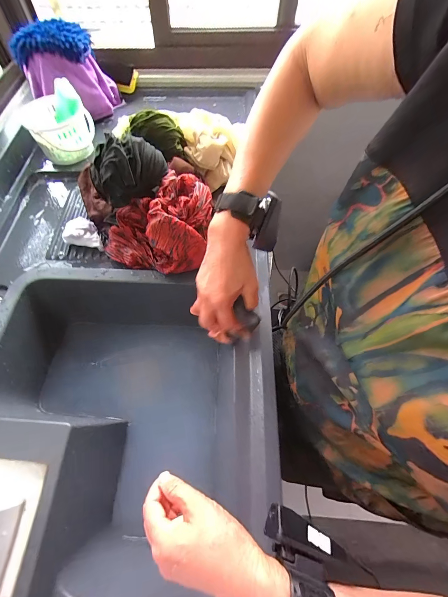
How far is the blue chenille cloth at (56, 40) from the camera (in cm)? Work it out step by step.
Edges: (9, 47), (91, 38)
Real size ≈ 18.0 cm
Size in pixels = √((91 - 9)² + (47 - 38)²) = 82 px
Focal length ≈ 270 px
Distance from the camera = focal length · real size / size in pixels = 270 · 18.0 / 82 = 59.3 cm
